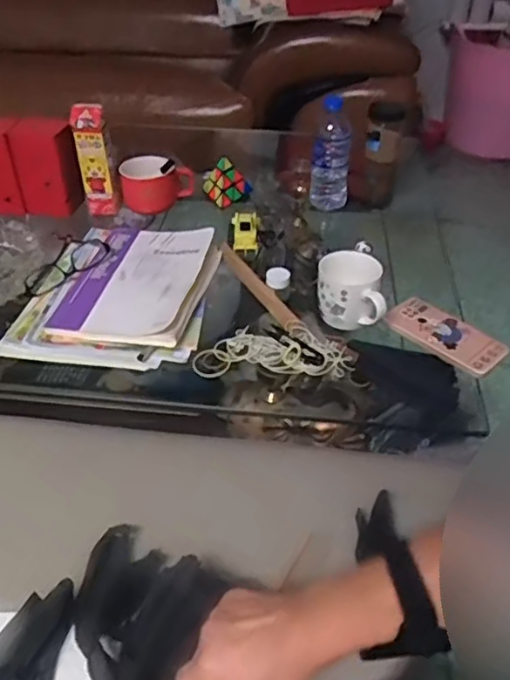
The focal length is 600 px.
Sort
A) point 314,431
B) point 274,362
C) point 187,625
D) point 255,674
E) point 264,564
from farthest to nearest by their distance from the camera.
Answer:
point 314,431 > point 274,362 > point 264,564 > point 187,625 > point 255,674

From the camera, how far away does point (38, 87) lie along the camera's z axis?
2.063m

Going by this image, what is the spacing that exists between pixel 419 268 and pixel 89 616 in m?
1.519

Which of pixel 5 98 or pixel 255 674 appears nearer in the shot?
pixel 255 674

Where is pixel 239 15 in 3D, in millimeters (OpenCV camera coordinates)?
(-56, -1158, 2094)

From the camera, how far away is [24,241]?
0.931 m

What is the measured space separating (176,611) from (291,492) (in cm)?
18.9

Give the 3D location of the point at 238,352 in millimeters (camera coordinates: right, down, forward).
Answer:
(-21, 16, 774)

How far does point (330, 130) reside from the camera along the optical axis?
1036mm

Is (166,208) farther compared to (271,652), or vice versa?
(166,208)

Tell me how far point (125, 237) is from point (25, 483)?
0.392 metres

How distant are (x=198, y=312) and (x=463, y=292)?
1237 mm

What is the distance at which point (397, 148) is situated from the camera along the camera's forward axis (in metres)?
1.328

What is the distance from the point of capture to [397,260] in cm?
183.1

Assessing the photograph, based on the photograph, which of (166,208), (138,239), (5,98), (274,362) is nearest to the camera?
(274,362)

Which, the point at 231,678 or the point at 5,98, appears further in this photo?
the point at 5,98

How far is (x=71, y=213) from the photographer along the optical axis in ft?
3.583

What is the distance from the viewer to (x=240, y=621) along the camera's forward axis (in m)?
0.424

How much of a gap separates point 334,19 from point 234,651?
71.93 inches

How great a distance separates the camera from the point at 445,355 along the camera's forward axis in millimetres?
762

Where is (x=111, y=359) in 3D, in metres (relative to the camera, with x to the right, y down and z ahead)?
(-0.178, 0.024, 0.747)

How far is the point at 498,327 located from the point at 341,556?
1.092 meters

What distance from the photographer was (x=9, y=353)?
0.751m
